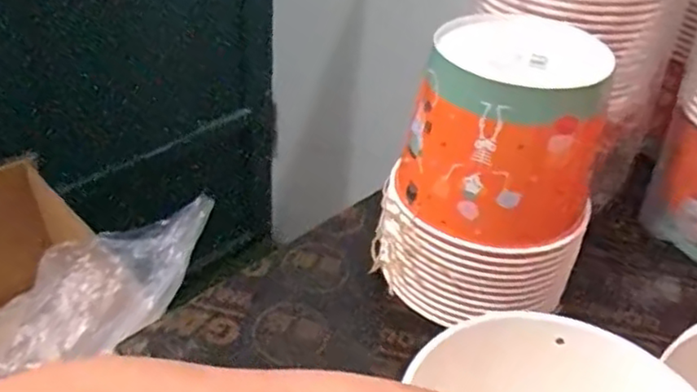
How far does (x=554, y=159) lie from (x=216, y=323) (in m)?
0.304

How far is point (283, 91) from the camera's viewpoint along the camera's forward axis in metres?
1.574

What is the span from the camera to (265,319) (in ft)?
1.811

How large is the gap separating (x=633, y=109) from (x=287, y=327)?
0.378m

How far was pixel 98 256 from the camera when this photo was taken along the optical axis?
0.767 m

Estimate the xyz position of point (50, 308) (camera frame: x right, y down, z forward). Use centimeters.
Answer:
(-34.3, 12.9, 71.5)

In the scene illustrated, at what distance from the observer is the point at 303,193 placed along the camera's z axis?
1.652 m

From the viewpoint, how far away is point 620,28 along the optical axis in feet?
1.825

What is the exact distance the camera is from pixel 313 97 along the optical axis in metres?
1.565

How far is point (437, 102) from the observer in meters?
0.500

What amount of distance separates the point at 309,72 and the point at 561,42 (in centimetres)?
105.8

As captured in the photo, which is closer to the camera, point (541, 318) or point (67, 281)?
point (541, 318)

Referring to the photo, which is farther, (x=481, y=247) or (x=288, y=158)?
(x=288, y=158)

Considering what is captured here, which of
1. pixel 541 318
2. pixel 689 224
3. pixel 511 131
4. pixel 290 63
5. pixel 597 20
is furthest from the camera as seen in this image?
pixel 290 63

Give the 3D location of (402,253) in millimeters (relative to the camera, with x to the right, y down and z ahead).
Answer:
(44, 48, 566)

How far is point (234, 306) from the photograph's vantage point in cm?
57.5

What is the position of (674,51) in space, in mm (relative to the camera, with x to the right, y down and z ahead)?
(307, -138, 641)

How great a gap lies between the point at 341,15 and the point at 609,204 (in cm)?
88.4

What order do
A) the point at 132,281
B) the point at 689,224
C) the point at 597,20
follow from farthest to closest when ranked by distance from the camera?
the point at 132,281 → the point at 689,224 → the point at 597,20

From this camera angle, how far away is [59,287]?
733mm

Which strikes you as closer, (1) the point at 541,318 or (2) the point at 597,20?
(1) the point at 541,318

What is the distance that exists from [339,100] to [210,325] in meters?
1.064

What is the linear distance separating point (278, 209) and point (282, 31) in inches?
18.29
